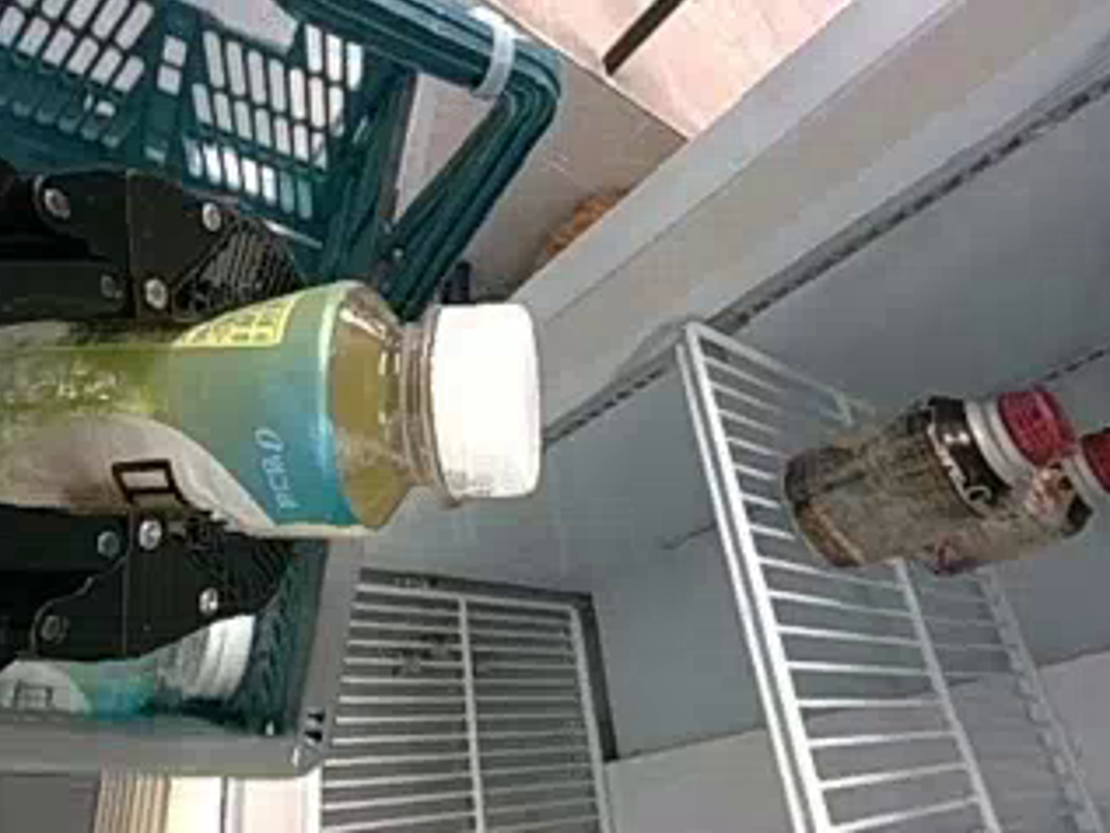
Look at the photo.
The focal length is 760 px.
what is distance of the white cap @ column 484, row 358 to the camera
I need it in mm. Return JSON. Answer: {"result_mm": 141}
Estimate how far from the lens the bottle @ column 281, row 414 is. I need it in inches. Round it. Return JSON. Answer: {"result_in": 5}
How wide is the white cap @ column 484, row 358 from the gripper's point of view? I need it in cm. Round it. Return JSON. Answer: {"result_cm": 2}
